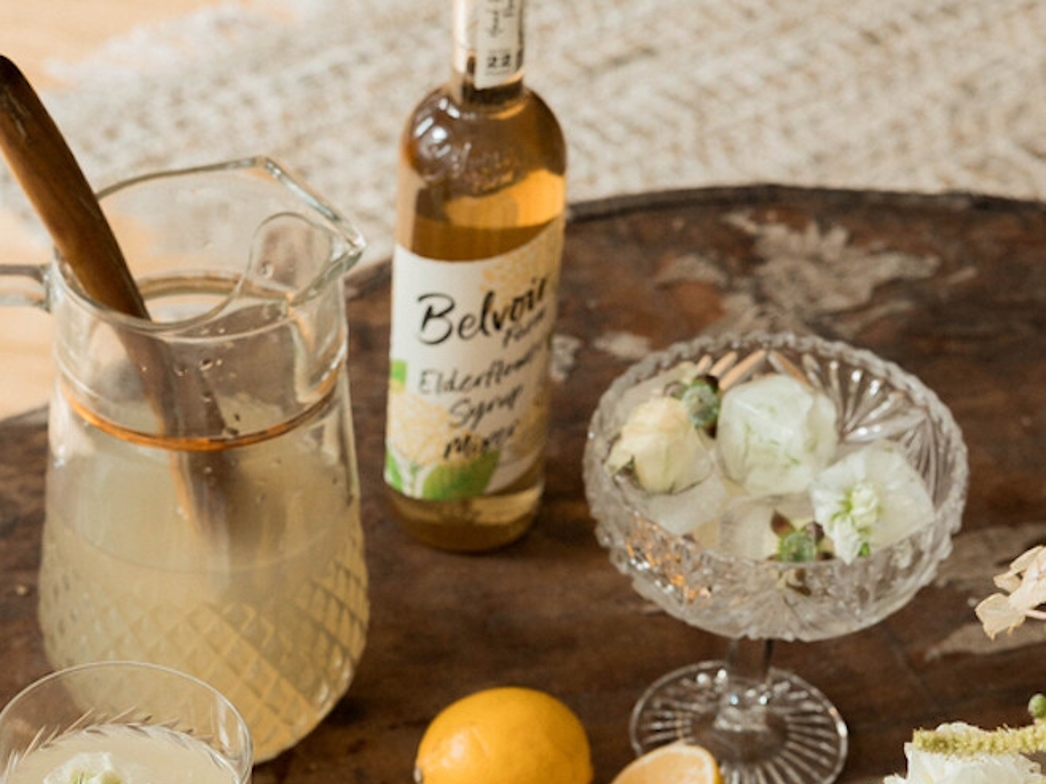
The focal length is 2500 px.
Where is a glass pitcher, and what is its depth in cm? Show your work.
Position in the image: (195, 440)
Endpoints: (147, 177), (257, 756)
Apparent size = √((257 - 147)² + (756 - 177)²) = 589 px
Physical size ≈ 23.7 cm
Depth = focal length · physical size / apparent size = 2500 · 23.7 / 589 = 100.6 cm
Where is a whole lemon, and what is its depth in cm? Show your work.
Position in the image: (504, 764)
Endpoints: (413, 776), (589, 752)
Apparent size = √((589 - 413)² + (776 - 752)²) = 178 px
Physical size ≈ 7.1 cm
Depth = focal length · physical size / apparent size = 2500 · 7.1 / 178 = 99.7 cm
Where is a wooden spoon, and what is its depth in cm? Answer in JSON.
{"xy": [91, 254], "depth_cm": 94.9}
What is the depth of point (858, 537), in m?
0.981
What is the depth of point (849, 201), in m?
1.372
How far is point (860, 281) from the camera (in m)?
1.315
